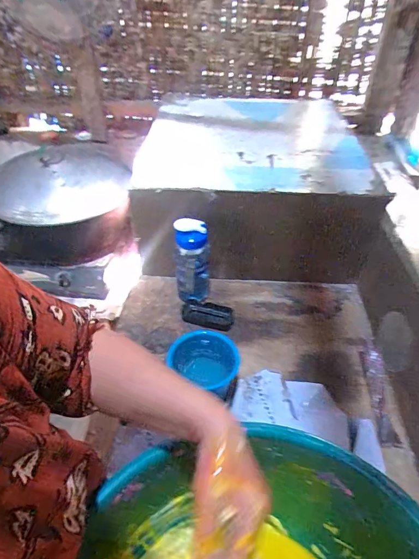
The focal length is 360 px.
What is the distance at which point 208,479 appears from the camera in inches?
11.51

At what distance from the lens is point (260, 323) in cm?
79.3

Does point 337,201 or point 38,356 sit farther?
point 337,201

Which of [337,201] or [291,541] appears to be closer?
[291,541]

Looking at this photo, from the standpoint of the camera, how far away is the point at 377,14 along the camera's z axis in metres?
1.160

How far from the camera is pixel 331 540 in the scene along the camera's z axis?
1.530 feet

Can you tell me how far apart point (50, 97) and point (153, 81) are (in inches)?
16.00

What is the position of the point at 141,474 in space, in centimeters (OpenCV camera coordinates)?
(-7.8, 22.4, 40.1)

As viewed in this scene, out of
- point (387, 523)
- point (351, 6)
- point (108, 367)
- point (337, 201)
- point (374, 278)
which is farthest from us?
point (351, 6)

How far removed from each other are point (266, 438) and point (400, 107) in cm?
125.8

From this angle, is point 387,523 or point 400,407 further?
point 400,407

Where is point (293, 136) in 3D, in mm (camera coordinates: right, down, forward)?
(217, -370, 956)

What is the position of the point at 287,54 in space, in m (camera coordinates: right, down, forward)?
(0.271, -0.779, 1.292)

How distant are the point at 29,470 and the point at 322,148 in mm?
885

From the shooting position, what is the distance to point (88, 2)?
1.201 meters

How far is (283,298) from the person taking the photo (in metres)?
0.842

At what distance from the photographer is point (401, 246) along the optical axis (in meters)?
0.822

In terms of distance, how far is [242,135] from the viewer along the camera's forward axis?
3.079 ft

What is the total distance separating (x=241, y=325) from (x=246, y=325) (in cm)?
1.1

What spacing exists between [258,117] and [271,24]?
1.407ft

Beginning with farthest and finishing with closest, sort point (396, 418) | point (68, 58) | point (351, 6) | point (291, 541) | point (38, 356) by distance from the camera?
1. point (68, 58)
2. point (351, 6)
3. point (396, 418)
4. point (291, 541)
5. point (38, 356)

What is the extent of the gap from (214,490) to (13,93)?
63.42 inches

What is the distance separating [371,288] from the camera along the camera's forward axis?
87.2 cm
